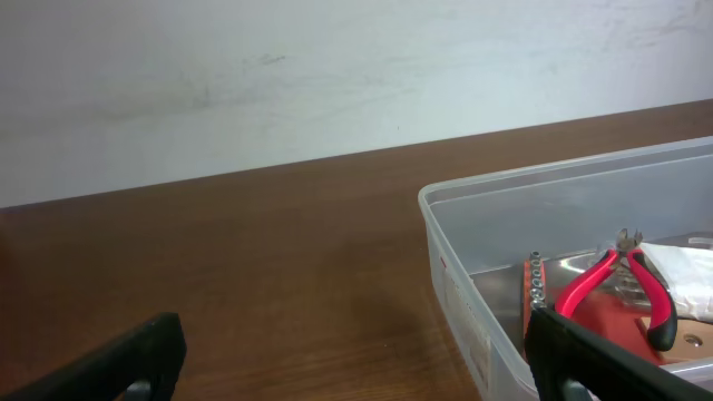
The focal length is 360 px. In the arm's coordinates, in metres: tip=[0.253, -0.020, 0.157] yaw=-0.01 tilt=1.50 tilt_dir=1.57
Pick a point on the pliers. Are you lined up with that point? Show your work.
Pliers: at (598, 273)
Where the gripper would land if lowered straight down: below the picture
Gap right in the picture ≈ 0.174 m
Gap up in the picture ≈ 0.149 m
Picture right, in the arm's axes = (cos(yaw), sin(yaw)) = (cos(-0.01), sin(-0.01)) = (1.000, -0.010)
Picture up, in the arm's axes = (-sin(yaw), cos(yaw)) = (0.010, 1.000)
Move = gap right × picture right + gap up × picture up = 0.174 × (1.000, -0.010) + 0.149 × (0.010, 1.000) = (0.175, 0.147) m
New position = tip + move = (0.253, -0.020) + (0.175, 0.147) = (0.428, 0.127) m
Distance to move = √(0.175² + 0.147²) = 0.229 m
Lined up (within 0.02 m)? 0.229 ≥ 0.02, so no
